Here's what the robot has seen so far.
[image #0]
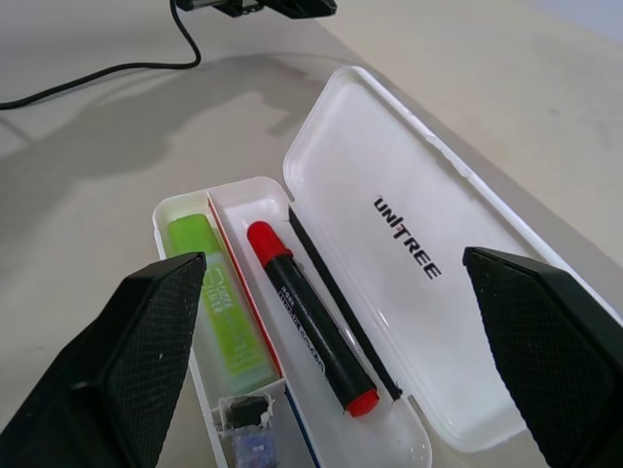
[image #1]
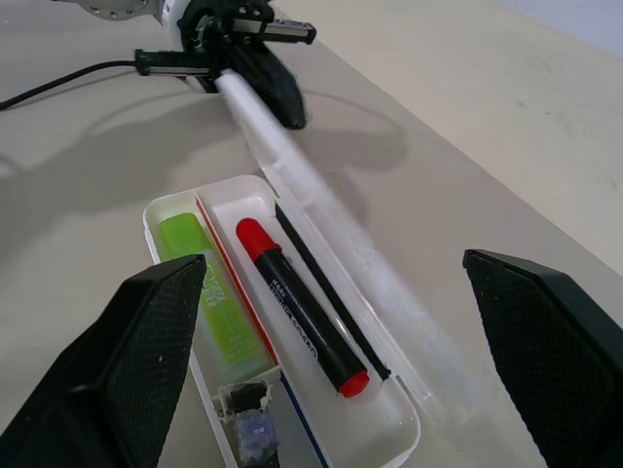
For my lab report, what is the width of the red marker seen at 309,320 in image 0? 0.017 m
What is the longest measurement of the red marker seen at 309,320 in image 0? 0.125 m
